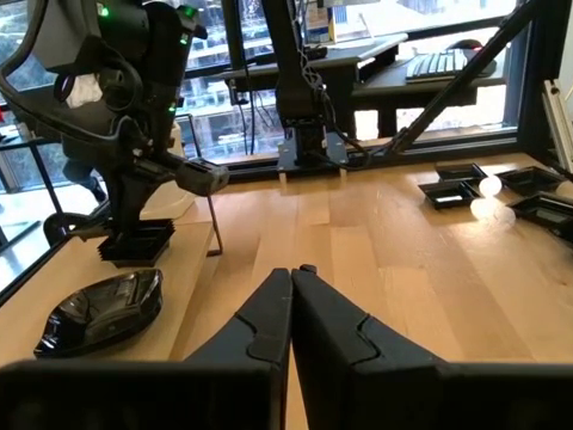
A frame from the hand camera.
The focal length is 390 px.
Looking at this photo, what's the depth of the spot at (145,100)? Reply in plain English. The depth is 33.3 centimetres.
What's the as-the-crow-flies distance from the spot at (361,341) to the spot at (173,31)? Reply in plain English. roughly 33.5 centimetres
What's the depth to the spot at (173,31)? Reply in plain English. That's 32.6 centimetres.
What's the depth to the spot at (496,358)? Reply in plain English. The depth is 31.3 centimetres.
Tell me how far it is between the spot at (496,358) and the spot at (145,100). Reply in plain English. It comes to 36.0 centimetres.
